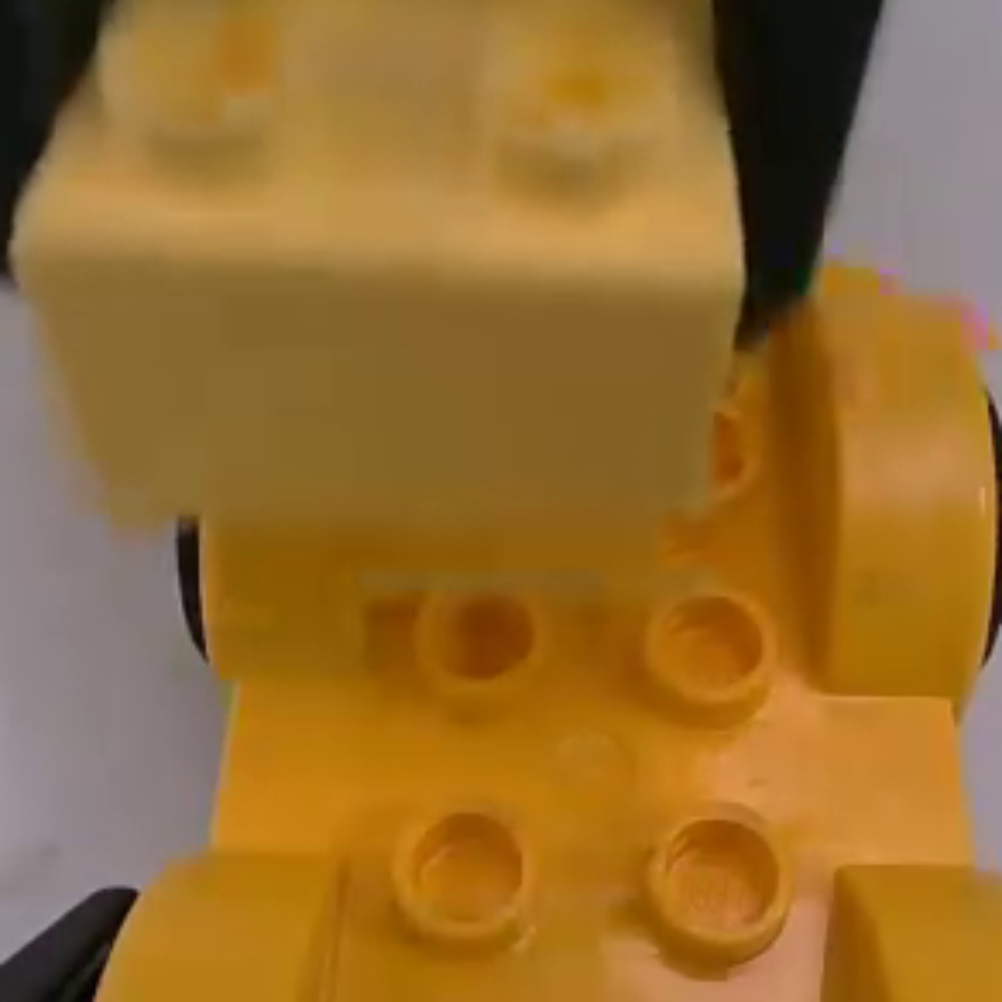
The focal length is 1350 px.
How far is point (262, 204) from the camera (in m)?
0.062
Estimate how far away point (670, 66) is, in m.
0.069
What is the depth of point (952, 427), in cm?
9.5
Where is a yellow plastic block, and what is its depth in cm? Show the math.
Location: (379, 228)
Edge pixels: (34, 177), (737, 199)
Size in the image = sqrt((737 - 34)^2 + (199 - 177)^2) = 703 px
Actual size: about 3.3 cm
Distance from the camera = focal length * actual size / size in the image = 1350 * 3.3 / 703 = 6.3 cm
